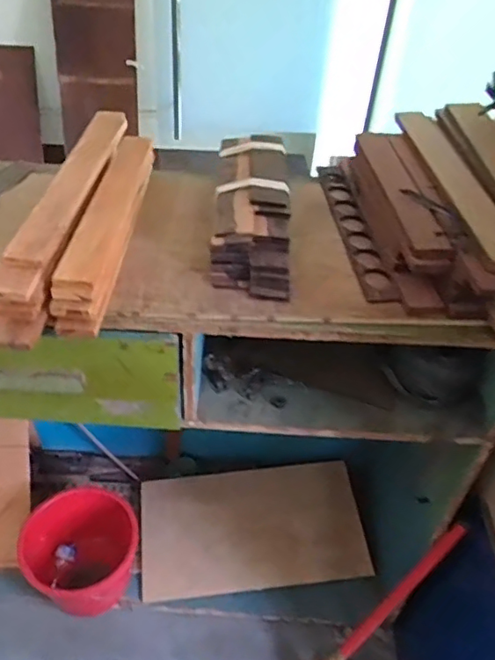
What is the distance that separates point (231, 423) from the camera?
942 millimetres

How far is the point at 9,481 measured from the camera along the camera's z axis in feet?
4.867

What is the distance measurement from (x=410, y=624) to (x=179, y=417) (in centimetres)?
93.7

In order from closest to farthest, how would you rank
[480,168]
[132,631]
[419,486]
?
[480,168] → [419,486] → [132,631]

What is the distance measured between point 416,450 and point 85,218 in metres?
0.701

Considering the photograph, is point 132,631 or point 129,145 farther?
point 132,631

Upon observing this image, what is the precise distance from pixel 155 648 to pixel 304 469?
60.4 cm

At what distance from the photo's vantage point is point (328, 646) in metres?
1.393

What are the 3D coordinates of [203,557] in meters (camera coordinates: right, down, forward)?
(-0.119, 0.611, 1.521)

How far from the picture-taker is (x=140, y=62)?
2.618 m

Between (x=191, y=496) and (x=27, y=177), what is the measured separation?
96.7 centimetres

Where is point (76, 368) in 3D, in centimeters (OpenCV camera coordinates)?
(-25.4, 5.7, 83.3)

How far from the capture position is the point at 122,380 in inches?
33.34

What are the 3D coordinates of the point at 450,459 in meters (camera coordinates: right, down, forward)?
(0.360, 0.230, 1.031)

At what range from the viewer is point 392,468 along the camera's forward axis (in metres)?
1.106

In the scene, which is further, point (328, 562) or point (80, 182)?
point (328, 562)

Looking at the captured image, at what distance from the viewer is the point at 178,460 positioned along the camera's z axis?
176.4 centimetres

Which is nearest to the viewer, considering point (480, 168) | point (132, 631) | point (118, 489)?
point (480, 168)

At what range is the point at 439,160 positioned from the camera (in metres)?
0.960

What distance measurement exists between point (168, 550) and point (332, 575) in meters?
0.440

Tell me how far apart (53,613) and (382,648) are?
84.0cm

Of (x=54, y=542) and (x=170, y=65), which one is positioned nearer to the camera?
(x=54, y=542)

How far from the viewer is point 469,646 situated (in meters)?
1.391
